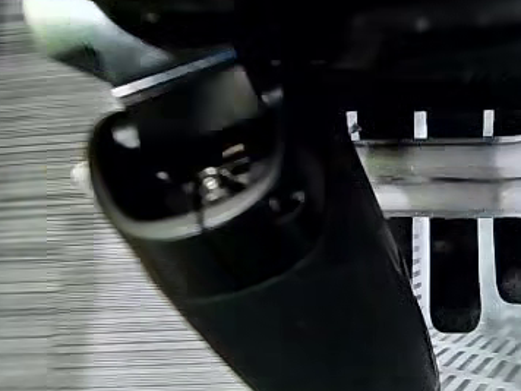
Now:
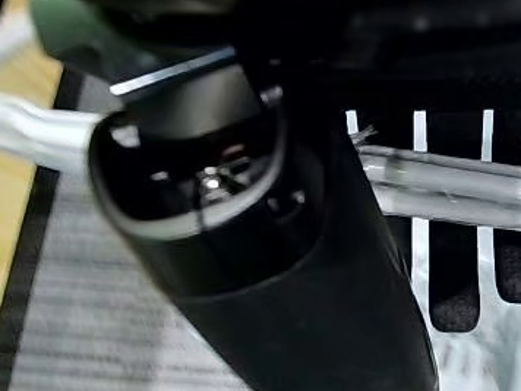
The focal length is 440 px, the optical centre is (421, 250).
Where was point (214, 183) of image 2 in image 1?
on the gripper
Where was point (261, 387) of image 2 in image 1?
on the gripper
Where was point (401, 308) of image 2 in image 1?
on the gripper
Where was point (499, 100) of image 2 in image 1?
on the gripper
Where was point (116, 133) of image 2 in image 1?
on the gripper
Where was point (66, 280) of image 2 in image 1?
out of view
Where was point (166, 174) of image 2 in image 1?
on the gripper
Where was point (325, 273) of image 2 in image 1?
on the gripper
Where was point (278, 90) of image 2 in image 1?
on the gripper
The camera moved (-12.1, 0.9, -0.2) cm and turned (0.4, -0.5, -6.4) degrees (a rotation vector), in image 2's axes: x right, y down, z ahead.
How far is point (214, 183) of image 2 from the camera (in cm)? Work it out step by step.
In image 1: it moves with the camera, so can't triangulate
Depth by eye ≈ 5.0 cm
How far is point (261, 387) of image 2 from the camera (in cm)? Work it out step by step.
In image 1: it moves with the camera, so can't triangulate
Depth by eye ≈ 6.8 cm
